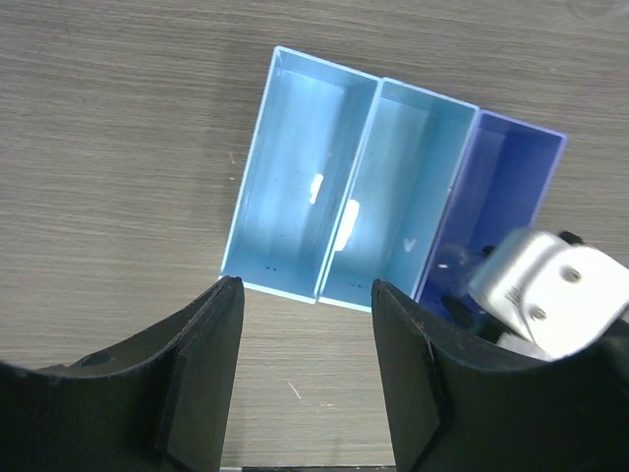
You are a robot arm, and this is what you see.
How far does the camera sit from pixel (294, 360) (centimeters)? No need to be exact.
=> Its depth is about 39 centimeters.
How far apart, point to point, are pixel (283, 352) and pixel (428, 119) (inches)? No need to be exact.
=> approx 10 inches
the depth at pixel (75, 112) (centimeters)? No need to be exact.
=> 31 centimeters.
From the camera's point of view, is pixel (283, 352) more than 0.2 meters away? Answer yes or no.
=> yes
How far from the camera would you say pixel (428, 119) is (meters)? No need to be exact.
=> 0.34 meters or so.
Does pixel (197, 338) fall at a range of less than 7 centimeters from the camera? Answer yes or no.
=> no
